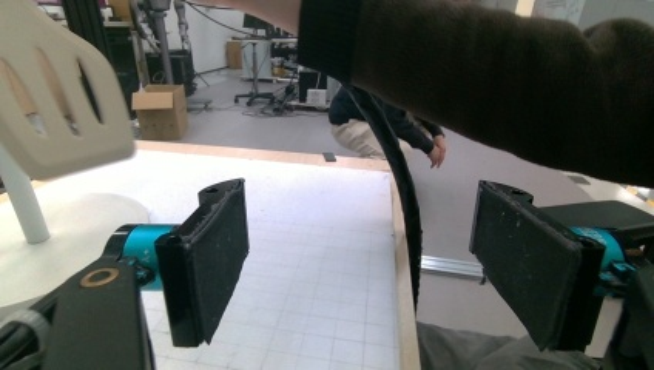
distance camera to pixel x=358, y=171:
573 millimetres
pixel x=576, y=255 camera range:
63 millimetres
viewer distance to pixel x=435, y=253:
1444 millimetres
